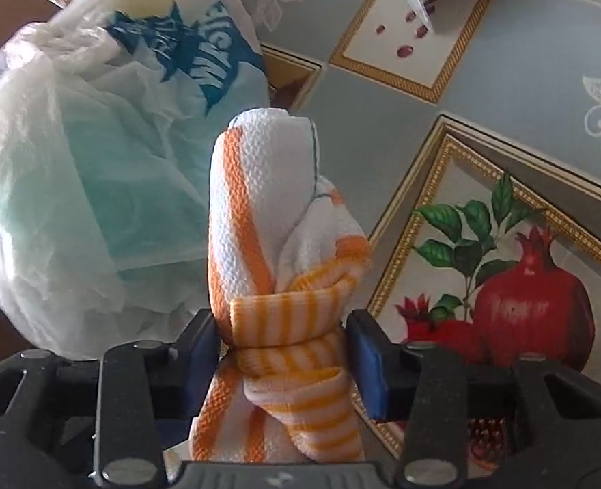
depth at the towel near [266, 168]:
132 mm
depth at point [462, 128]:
196 mm
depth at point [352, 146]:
227 mm
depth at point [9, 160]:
208 mm
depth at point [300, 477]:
58 mm
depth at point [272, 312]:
121 mm
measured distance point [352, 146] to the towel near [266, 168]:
103 mm
